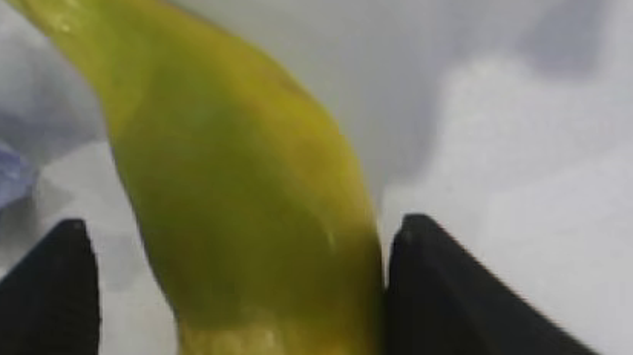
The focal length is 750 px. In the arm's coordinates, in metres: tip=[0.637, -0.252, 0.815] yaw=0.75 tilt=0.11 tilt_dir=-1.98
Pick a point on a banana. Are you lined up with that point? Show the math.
Banana: at (241, 204)
Where the gripper would land: (236, 238)
Gap right in the picture ≈ 0.002 m
Gap up in the picture ≈ 0.015 m
Picture right, in the arm's axes = (cos(yaw), sin(yaw)) = (cos(0.75), sin(0.75)) = (0.732, 0.682)
Picture up, in the arm's axes = (-sin(yaw), cos(yaw)) = (-0.682, 0.732)
Move = gap right × picture right + gap up × picture up = 0.002 × (0.732, 0.682) + 0.015 × (-0.682, 0.732) = (-0.009, 0.012) m
New position = tip + move = (0.637, -0.252) + (-0.009, 0.012) = (0.628, -0.240) m
Length of the move = √((-0.009)² + 0.012²) = 0.015 m
Lined up (within 0.02 m)? 0.015 < 0.02, so yes
